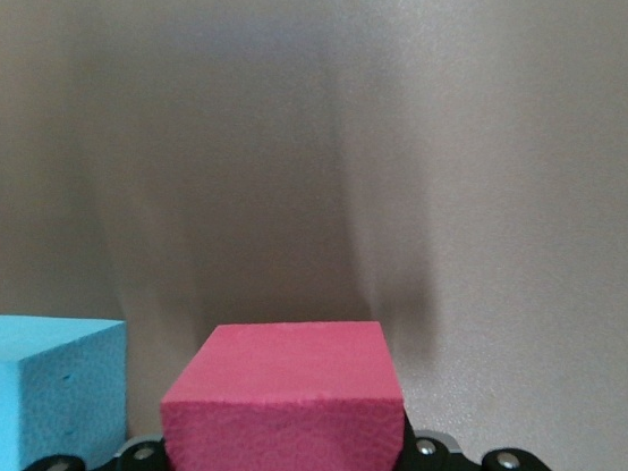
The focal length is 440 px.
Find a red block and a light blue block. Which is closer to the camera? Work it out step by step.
Red block: at (283, 413), depth ≈ 10.5 cm
Light blue block: at (42, 378), depth ≈ 13.6 cm
Compare the depths: 10.5 < 13.6
Closer: red block
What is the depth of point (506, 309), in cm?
17.3
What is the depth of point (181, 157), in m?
0.180
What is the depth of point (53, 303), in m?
0.186
